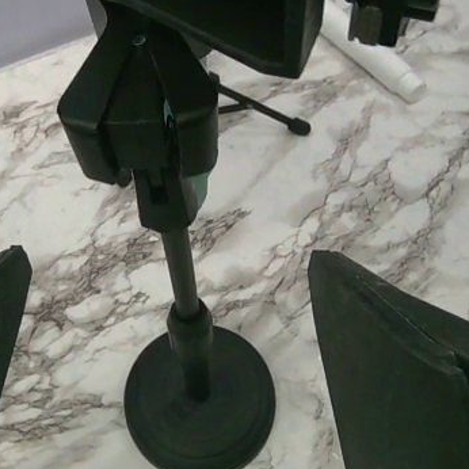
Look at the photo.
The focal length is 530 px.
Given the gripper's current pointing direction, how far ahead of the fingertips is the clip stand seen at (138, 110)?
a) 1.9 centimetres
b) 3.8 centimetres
a
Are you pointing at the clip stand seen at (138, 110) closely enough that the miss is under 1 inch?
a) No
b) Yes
a
